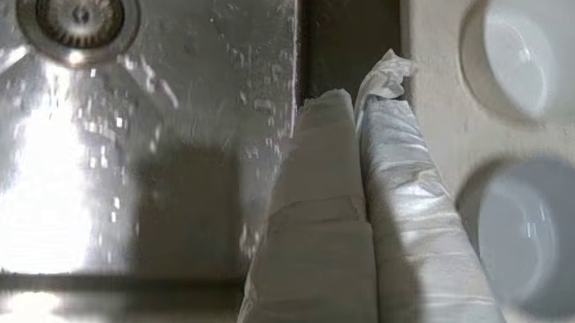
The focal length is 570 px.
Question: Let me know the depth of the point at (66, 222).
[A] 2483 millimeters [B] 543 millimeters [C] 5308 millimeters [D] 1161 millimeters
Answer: [B] 543 millimeters

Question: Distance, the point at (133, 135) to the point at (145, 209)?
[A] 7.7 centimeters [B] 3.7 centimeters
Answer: [A] 7.7 centimeters

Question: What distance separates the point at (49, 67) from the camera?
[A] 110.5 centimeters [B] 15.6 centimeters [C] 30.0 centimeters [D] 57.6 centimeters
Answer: [D] 57.6 centimeters

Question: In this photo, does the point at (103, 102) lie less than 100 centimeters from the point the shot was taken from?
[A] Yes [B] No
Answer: [A] Yes

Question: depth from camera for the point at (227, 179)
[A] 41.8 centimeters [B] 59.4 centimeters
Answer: [B] 59.4 centimeters

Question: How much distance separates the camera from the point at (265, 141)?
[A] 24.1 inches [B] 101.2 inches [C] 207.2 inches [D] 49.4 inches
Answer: [A] 24.1 inches

